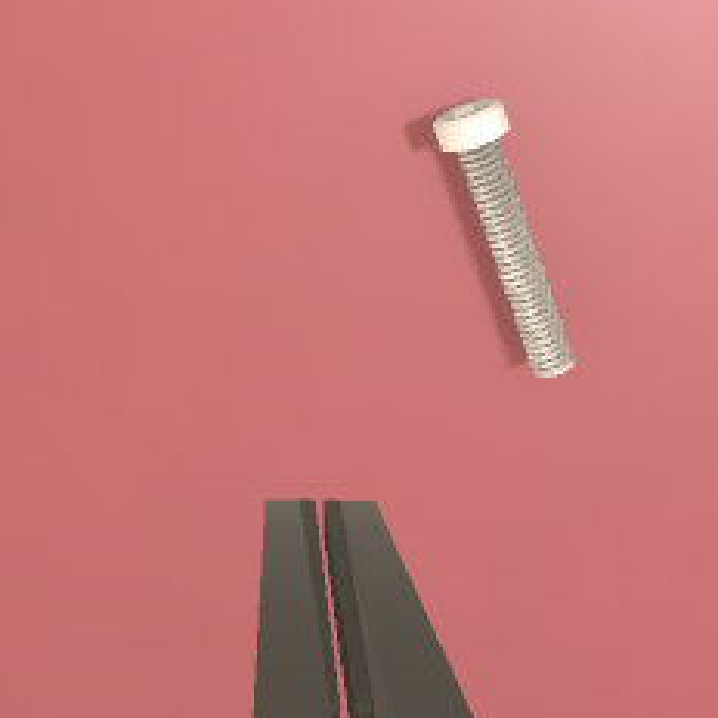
* **range to the bolt located at (506, 230):** 25.1 cm
* **true distance pixel (642, 221) to the bolt located at (506, 230):** 3.6 cm
* **point-to-point distance pixel (10, 512)–pixel (215, 632):** 6.1 cm
* **measured depth of pixel (215, 632):** 29.4 cm
